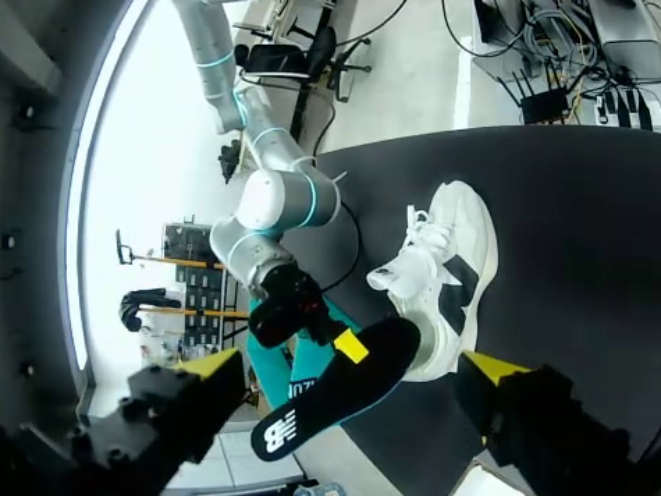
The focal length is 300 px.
> Measure the spot at 231,452 to the shoe @ 444,273, straight line. I need it in m. No need to be exact.
3.4
> Estimate the true distance between the spot at 274,187 and the spot at 188,293. I need it in m. No need to be exact.
2.7
> For the log: distance between the spot at 127,230 and the spot at 214,208? I need it in m. No need to be exact.
1.1
> What's the distance to the shoe @ 444,273 from the camera position? I need it in m. No need to be exact.
0.4
> Looking at this photo, would you say the spot at 125,280 is nearer to the camera than the spot at 274,187?
no
> how far is it the spot at 317,268 to the spot at 125,280
I need it in m. No need to be exact.
3.0
